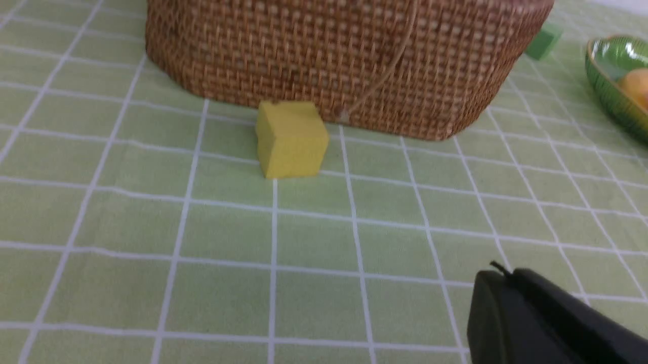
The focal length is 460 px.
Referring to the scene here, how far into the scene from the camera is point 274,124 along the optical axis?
0.257m

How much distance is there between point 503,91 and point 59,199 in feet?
1.332

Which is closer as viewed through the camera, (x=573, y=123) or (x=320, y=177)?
(x=320, y=177)

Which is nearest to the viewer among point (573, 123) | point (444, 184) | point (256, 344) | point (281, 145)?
point (256, 344)

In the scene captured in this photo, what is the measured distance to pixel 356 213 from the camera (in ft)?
0.905

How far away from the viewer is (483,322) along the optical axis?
0.105 meters

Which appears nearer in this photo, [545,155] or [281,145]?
[281,145]

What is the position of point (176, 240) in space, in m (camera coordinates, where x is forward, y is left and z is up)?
(0.225, 0.074, -0.026)

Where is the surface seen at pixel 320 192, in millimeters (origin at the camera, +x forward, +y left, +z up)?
(280, 4, -3)

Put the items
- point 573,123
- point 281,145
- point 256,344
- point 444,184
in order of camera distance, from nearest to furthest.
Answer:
point 256,344 < point 281,145 < point 444,184 < point 573,123

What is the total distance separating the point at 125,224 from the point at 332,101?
0.507ft

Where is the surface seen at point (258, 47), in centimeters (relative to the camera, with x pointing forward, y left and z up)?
(28.5, 4.3, 8.7)

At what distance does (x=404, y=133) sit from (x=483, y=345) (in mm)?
254

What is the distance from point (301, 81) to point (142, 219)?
0.446ft

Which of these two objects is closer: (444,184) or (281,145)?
(281,145)

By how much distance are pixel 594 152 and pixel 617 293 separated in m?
0.181

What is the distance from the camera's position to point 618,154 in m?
0.438

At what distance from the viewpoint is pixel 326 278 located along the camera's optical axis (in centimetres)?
23.5

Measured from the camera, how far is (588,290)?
0.946 ft

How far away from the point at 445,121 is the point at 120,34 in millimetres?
247

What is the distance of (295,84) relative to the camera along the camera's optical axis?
0.995 feet

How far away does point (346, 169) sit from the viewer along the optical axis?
0.303 metres

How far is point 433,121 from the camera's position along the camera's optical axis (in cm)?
32.9
